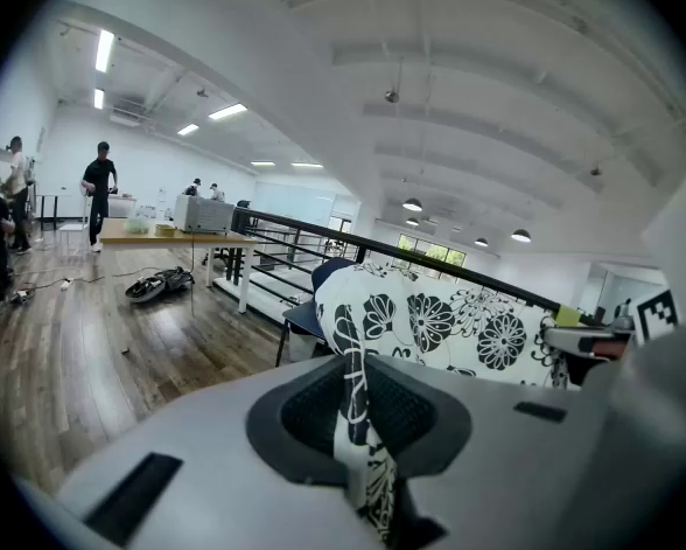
Question: From where the camera sits, does pixel (252, 294) lie nearer than pixel (221, 361)? Reply YES or NO.
Answer: NO

Question: How far into the scene is pixel (471, 188), counting from the camera?
Answer: approx. 3.99m

Question: Is the separation between pixel (463, 140) and the camera under 2m? Reply YES or NO.
Answer: NO

Question: Pixel (197, 325) or pixel (249, 230): which one is farther away from the camera?
Answer: pixel (249, 230)

Question: From this vantage point, how far off is pixel (216, 230)?
Answer: approx. 1.27m

